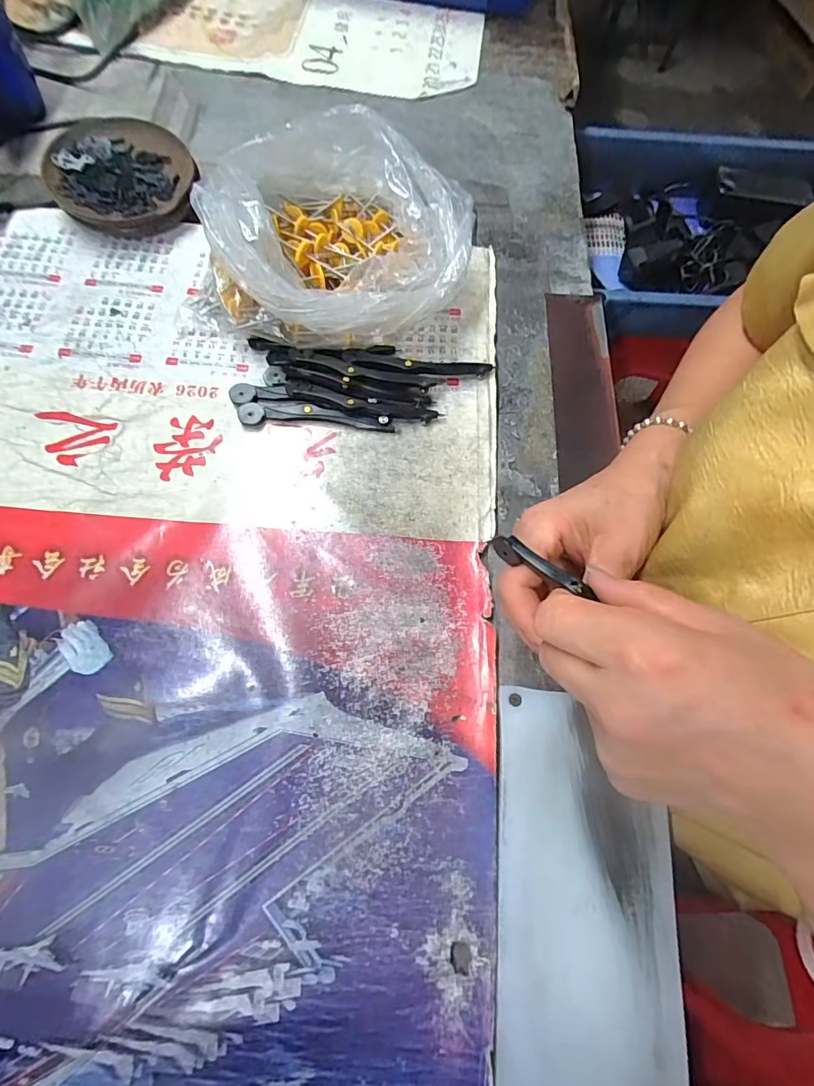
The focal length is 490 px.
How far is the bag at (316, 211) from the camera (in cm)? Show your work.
Endpoints: (197, 218), (475, 218)
True size ≈ 21.1 cm
Apparent size = 475 - 197 = 278 px
Depth = focal length × true size / apparent size = 490 × 21.1 / 278 = 37.2 cm
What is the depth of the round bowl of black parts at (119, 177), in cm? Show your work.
Endpoints: (41, 176), (198, 176)
True size ≈ 13.7 cm
Apparent size = 198 - 41 = 157 px
Depth = focal length × true size / apparent size = 490 × 13.7 / 157 = 42.8 cm
